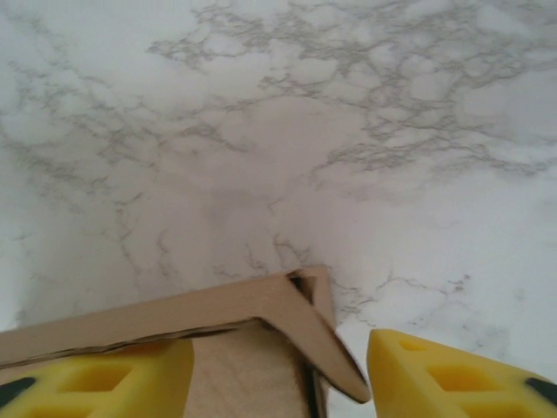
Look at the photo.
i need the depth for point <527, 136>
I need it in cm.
25.3
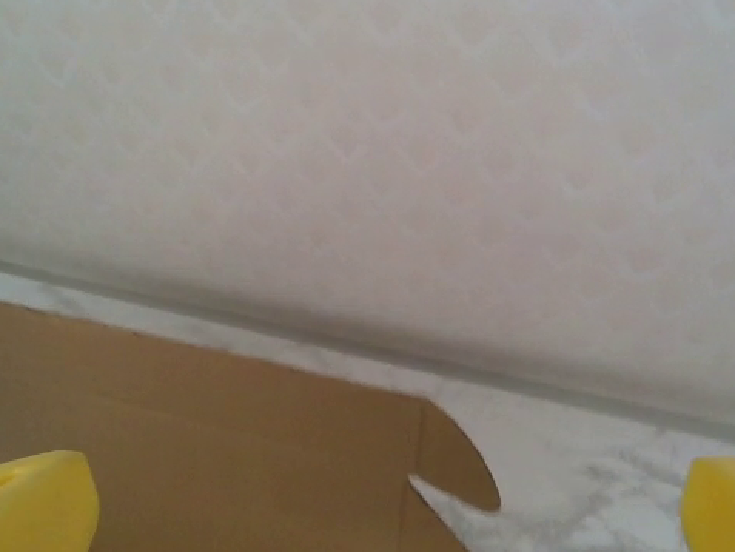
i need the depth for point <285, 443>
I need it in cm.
29.0
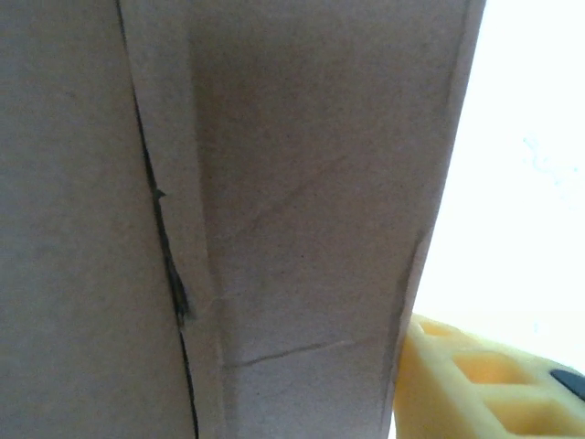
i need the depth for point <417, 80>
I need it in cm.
5.5
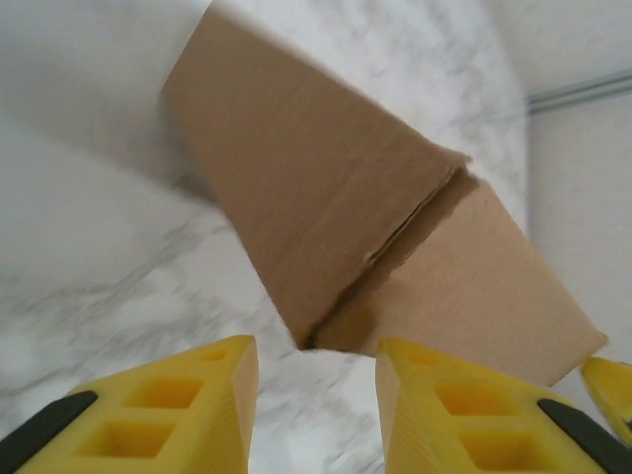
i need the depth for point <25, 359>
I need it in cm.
14.0
